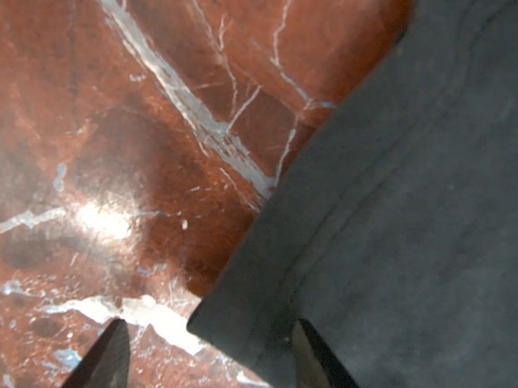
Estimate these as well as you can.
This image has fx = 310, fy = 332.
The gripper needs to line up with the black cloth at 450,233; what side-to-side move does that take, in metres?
Around 0.07 m right.
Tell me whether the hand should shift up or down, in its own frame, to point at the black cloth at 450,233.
Move the gripper up.
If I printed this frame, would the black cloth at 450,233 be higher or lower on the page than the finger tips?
The black cloth at 450,233 is higher in the frame.
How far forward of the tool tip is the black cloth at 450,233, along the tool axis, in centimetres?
About 1 cm, forward only.
